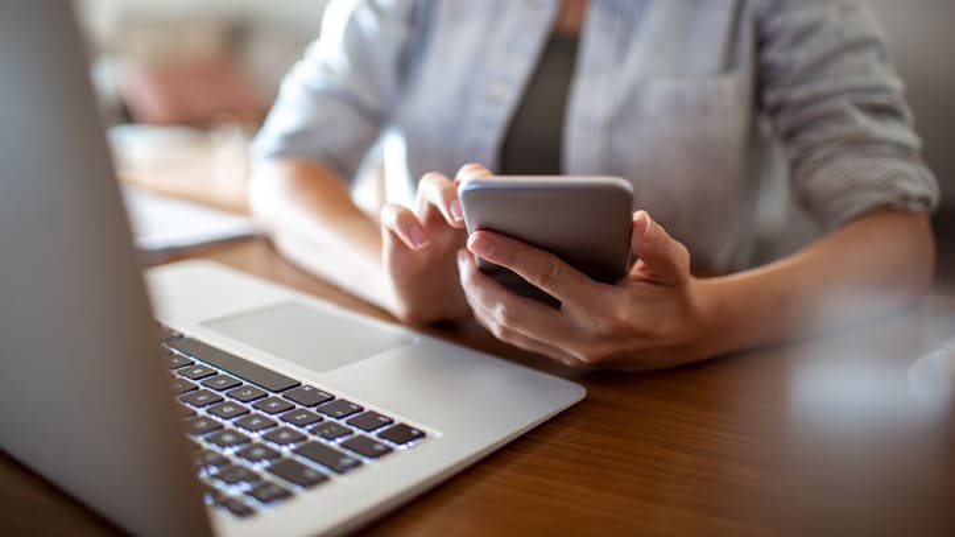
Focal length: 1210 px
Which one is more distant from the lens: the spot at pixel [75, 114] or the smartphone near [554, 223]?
The smartphone near [554, 223].
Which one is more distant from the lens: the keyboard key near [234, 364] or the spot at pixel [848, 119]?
The spot at pixel [848, 119].
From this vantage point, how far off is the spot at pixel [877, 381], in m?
0.615 meters.
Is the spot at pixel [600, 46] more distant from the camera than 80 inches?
No.
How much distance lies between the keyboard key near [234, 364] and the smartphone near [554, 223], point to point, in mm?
174 millimeters.
